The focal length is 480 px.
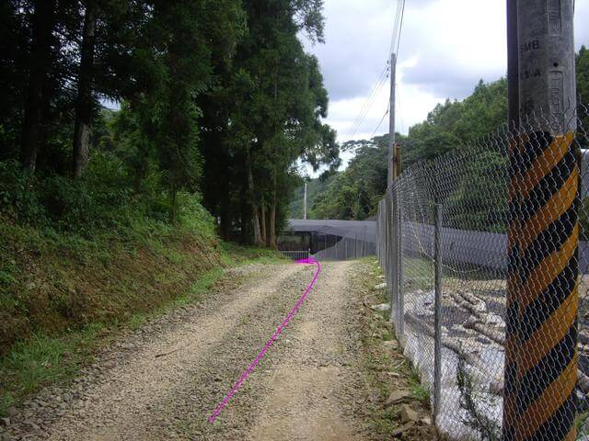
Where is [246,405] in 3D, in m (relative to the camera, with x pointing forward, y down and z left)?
(4.10, 1.60, 0.42)

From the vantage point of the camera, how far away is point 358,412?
3.99 meters

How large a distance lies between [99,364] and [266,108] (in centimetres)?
1423

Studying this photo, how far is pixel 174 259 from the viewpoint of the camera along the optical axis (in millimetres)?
10188

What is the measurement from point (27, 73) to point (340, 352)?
6.31 meters

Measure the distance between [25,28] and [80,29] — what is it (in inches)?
37.7

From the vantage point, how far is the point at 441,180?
3.40 metres

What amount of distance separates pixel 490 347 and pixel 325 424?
141 cm

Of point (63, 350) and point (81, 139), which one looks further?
point (81, 139)

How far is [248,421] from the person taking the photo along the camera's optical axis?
382 centimetres

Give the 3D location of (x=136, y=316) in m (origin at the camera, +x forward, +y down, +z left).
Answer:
(7.04, 1.42, 2.34)

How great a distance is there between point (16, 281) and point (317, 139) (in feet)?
52.9

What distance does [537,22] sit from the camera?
2199 millimetres

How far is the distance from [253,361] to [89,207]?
4.69 meters

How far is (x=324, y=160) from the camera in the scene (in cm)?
2297

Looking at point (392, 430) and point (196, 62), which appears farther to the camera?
point (196, 62)

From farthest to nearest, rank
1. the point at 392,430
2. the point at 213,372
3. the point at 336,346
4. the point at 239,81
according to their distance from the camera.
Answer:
the point at 239,81, the point at 336,346, the point at 213,372, the point at 392,430

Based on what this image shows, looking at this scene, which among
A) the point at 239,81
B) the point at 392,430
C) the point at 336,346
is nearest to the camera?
the point at 392,430

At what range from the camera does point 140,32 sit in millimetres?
8227

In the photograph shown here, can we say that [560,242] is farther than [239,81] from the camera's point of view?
No

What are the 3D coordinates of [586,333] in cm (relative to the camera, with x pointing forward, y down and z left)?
(304, 72, -187)

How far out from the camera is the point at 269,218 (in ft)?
76.5

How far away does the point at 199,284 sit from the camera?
1012 cm
